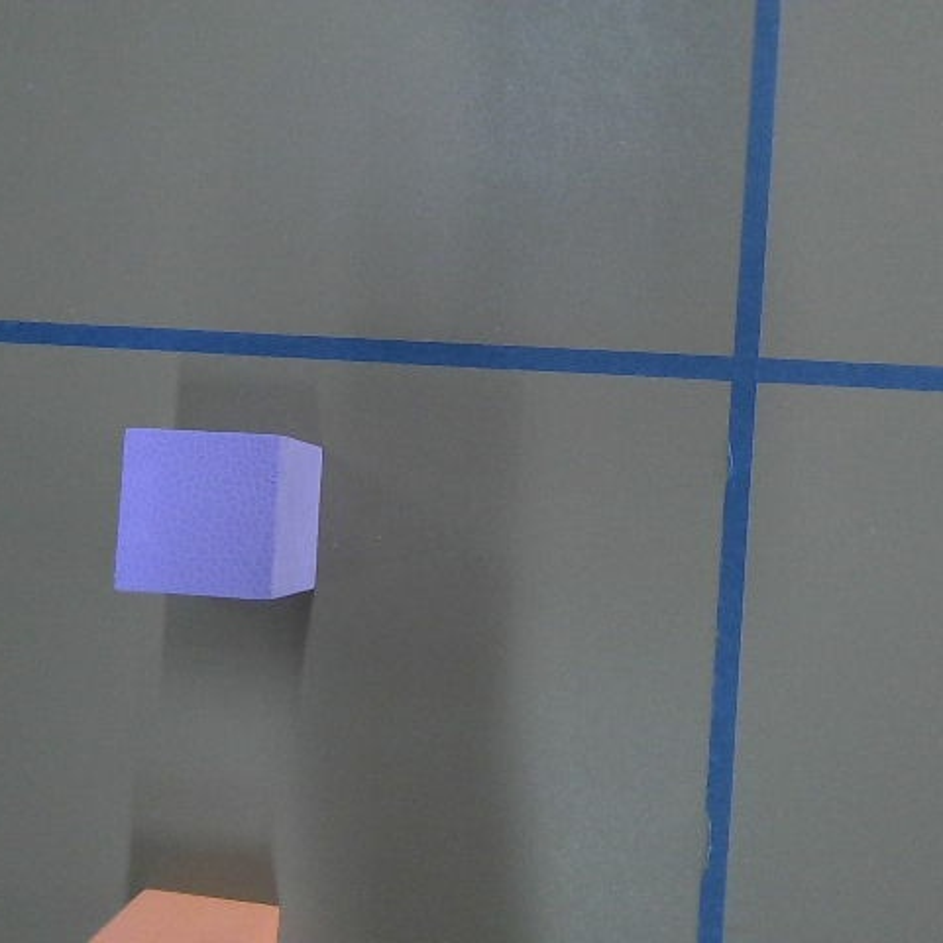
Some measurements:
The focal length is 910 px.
**what depth is the purple block at**
0.332 metres

**width of the purple block?**
0.079 metres

